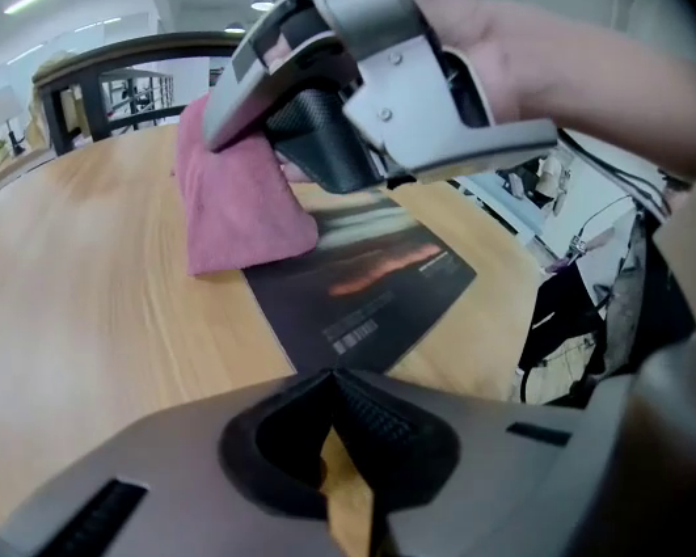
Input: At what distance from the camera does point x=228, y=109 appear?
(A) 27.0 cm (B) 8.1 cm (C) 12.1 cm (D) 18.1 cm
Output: (B) 8.1 cm
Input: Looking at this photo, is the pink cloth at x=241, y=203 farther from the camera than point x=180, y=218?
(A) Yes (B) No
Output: (B) No
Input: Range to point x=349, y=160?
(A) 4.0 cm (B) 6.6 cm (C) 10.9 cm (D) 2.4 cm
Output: (C) 10.9 cm
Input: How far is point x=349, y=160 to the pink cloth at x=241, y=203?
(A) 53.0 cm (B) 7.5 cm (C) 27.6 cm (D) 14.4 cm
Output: (B) 7.5 cm
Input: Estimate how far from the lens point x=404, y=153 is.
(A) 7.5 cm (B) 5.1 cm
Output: (A) 7.5 cm
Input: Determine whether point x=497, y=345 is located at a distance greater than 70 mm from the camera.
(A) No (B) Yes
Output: (B) Yes
